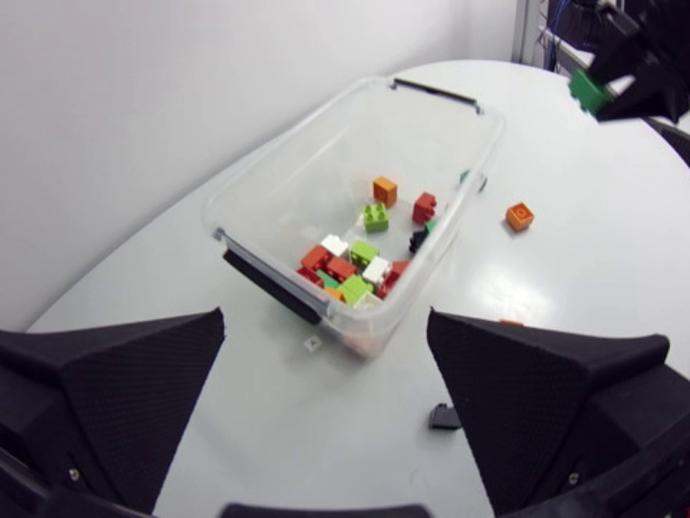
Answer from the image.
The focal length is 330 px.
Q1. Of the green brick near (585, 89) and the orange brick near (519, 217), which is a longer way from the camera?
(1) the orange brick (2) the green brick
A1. (1) the orange brick

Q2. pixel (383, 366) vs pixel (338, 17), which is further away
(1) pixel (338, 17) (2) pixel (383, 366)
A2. (1) pixel (338, 17)

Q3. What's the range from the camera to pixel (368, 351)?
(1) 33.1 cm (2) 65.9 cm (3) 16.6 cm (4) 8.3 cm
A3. (1) 33.1 cm

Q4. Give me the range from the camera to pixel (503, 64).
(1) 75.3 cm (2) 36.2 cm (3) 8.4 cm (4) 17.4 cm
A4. (1) 75.3 cm

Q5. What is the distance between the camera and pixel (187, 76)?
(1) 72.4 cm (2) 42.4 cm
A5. (2) 42.4 cm

